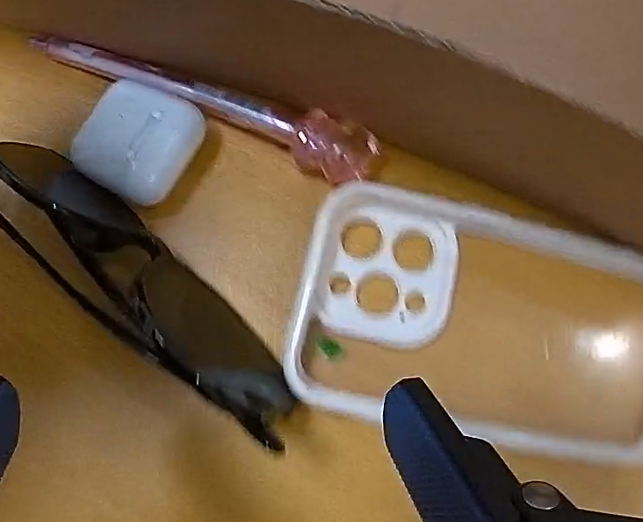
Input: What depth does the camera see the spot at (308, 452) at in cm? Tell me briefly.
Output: Roughly 16.5 centimeters from the viewpoint.
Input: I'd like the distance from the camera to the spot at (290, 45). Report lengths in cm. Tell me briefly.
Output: Depth: 14.0 centimeters.
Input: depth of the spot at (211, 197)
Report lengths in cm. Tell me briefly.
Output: Approximately 18.3 centimeters.
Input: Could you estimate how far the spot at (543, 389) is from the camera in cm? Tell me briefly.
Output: The depth is 17.1 centimeters.
